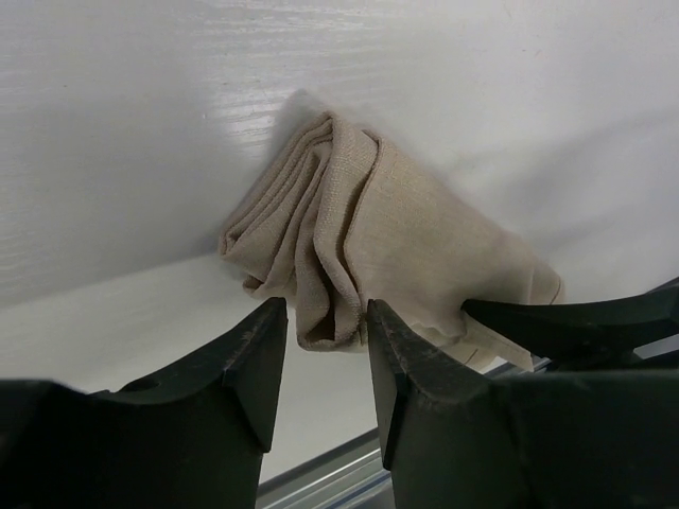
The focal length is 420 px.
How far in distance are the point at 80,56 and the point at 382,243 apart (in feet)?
0.412

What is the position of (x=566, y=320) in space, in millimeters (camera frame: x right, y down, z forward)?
(118, 32, 218)

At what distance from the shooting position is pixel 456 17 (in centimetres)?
15.8

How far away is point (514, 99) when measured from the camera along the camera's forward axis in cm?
19.8

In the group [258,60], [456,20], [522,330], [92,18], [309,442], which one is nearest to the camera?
[92,18]

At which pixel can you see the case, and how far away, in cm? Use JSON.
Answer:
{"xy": [403, 233], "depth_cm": 19.2}

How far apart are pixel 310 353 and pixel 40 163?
0.507 feet

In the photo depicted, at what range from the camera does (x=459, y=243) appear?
219 millimetres

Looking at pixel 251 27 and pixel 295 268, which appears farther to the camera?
pixel 295 268

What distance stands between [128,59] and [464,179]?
15.7 cm

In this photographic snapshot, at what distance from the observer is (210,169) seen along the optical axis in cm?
14.2

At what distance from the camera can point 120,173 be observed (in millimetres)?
129

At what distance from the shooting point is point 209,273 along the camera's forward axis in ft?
0.547

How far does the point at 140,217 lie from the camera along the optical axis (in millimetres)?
140

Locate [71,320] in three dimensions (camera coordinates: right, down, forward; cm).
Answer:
(-9.7, 2.2, 14.8)

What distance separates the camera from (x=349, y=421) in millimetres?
301

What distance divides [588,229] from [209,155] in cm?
29.8

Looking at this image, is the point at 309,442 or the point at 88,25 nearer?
the point at 88,25
